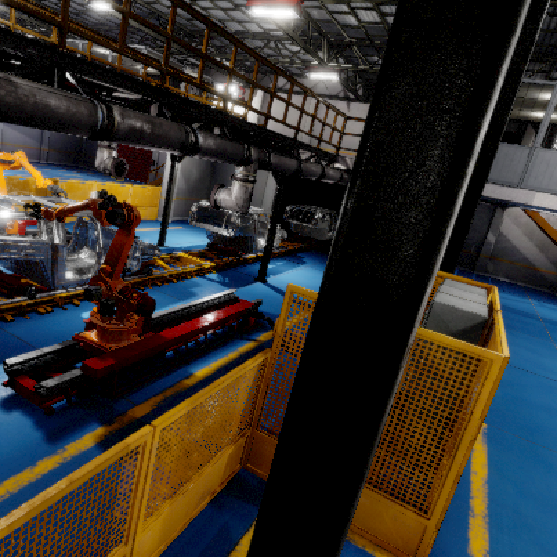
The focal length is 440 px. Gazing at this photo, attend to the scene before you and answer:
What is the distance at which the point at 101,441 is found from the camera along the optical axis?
15.8ft

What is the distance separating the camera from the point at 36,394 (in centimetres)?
496

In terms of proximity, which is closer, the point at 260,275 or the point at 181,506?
the point at 181,506

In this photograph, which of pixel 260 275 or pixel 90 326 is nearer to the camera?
pixel 90 326

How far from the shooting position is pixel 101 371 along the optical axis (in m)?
5.18

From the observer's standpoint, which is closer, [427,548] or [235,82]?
[427,548]

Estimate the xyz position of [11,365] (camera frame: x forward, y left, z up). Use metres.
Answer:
(5.24, 3.41, -1.11)

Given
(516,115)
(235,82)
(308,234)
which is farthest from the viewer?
(235,82)

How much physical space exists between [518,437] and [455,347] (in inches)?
188

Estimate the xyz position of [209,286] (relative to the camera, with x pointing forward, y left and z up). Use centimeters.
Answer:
(1162, 190, -22)

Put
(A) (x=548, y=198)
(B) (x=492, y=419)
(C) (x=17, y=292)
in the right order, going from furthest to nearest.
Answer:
(A) (x=548, y=198) > (B) (x=492, y=419) > (C) (x=17, y=292)

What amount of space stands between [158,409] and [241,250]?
31.6 feet

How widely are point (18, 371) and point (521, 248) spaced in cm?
2580

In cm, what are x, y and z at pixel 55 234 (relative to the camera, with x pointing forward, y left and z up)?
(723, 388, 77)

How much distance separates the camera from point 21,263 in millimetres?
7498

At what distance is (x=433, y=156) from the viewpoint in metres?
1.85

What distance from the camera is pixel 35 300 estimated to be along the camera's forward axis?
24.5ft

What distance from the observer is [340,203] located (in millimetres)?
28597

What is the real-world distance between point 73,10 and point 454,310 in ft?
85.5

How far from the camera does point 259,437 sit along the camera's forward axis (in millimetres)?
4956

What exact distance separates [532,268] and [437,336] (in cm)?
2422

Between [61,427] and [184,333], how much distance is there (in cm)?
236

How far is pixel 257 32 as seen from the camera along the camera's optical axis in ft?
68.1
